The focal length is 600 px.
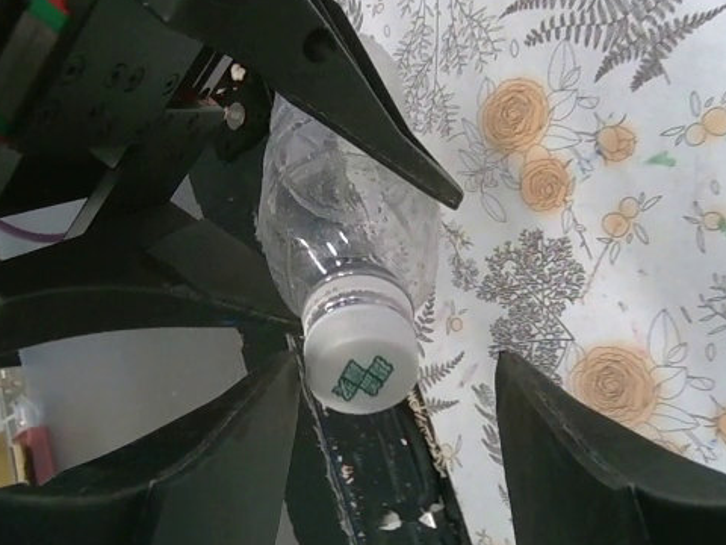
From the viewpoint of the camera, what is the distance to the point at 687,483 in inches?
2.61

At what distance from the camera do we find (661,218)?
263 millimetres

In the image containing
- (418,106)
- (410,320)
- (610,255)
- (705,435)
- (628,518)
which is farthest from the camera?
(418,106)

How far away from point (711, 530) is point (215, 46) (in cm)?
11.5

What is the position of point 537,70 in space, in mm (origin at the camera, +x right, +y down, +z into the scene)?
(90, -104, 302)

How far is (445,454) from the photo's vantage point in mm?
335

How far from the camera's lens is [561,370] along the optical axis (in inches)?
11.50

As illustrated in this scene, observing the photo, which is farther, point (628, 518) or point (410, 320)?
point (410, 320)

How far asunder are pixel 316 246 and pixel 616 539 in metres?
0.128

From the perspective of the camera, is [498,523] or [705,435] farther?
[498,523]

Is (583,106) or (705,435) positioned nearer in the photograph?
(705,435)

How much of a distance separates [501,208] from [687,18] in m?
0.121

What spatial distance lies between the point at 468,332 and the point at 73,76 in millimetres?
248

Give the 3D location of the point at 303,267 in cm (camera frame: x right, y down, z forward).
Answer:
(-1.8, -0.1, 18.0)

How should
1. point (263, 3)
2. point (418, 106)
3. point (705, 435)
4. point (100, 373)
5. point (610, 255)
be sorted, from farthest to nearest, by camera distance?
1. point (100, 373)
2. point (418, 106)
3. point (610, 255)
4. point (705, 435)
5. point (263, 3)

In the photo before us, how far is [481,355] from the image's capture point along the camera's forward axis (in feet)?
1.055

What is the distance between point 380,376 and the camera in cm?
15.4

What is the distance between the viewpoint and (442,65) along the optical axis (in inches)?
13.39

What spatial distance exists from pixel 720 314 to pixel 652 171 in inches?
2.78

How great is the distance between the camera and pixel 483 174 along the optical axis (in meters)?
0.322

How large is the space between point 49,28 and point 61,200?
6.9cm

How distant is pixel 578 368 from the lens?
0.940 ft

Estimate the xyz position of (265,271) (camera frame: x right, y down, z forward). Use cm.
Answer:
(-3.4, 0.0, 21.2)
